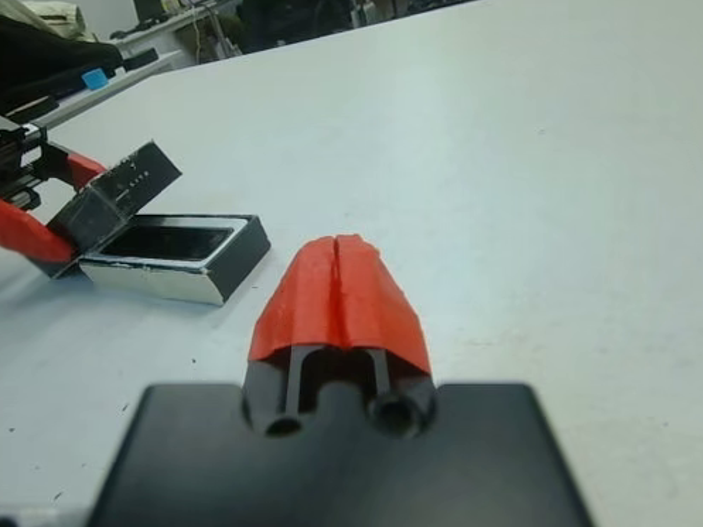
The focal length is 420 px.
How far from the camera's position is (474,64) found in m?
0.40

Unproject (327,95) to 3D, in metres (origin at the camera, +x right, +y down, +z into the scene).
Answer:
(-0.025, -0.175, 0.449)

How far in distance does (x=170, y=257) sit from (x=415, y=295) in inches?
5.05

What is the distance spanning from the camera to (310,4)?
248.4 centimetres

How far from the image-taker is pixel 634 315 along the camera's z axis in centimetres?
14.0

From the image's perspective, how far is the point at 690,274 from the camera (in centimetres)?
14.7

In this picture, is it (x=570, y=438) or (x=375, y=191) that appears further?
(x=375, y=191)

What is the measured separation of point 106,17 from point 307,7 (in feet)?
4.69

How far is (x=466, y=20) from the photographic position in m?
0.54

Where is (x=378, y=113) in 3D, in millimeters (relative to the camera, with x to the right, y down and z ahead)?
(23, -127, 368)

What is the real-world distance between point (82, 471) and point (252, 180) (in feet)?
0.75

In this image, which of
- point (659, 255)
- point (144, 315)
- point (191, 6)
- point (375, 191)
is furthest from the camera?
point (191, 6)

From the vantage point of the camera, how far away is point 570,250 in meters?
0.17

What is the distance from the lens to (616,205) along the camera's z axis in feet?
0.62

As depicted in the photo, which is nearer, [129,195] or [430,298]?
[430,298]

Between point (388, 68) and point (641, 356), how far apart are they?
1.377 feet

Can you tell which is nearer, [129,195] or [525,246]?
[525,246]

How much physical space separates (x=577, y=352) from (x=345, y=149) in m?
0.23

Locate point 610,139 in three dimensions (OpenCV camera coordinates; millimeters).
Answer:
(139, -67, 237)

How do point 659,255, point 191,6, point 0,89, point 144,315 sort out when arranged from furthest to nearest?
point 191,6 → point 0,89 → point 144,315 → point 659,255

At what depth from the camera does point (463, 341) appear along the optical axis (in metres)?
0.15

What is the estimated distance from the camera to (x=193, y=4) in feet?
9.34

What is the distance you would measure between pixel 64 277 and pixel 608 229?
1.052ft
